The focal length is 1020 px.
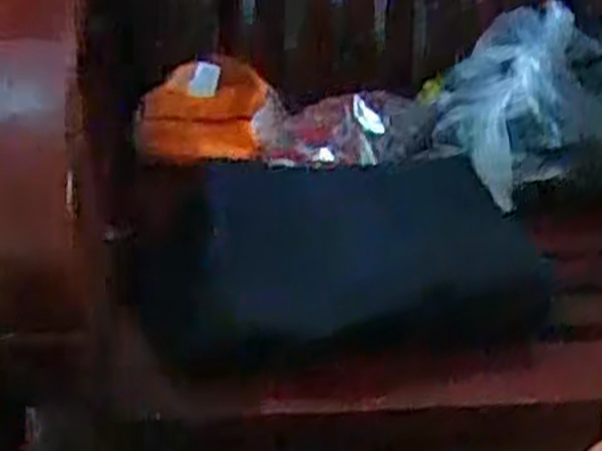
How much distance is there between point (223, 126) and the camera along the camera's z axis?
1.00 m

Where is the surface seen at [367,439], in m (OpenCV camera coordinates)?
(0.046, 0.150, 0.713)

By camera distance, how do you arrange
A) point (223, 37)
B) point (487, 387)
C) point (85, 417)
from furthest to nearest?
point (223, 37) > point (487, 387) > point (85, 417)

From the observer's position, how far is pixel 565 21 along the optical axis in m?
0.95

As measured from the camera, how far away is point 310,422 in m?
0.70

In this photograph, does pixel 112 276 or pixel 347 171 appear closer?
pixel 112 276

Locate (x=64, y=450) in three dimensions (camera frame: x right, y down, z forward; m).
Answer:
(-0.151, 0.144, 0.665)

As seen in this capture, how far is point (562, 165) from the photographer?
2.990 ft

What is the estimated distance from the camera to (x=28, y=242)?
611 mm

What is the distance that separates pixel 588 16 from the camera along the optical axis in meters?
0.96

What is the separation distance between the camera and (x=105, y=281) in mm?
674

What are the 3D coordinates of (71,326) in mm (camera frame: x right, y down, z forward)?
(-151, 67, 685)

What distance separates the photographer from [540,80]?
0.90 m

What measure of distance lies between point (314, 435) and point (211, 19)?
0.47 metres

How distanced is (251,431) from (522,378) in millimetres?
196

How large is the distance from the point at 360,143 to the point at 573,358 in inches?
11.59

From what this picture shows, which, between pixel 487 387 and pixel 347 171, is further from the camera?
pixel 347 171

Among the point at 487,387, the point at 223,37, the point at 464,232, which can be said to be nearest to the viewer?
the point at 487,387

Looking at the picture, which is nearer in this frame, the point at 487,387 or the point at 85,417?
the point at 85,417

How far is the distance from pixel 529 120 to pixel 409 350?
0.23 metres

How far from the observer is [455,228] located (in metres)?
0.88

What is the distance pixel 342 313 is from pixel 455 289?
106 mm

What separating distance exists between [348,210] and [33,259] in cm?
31.7
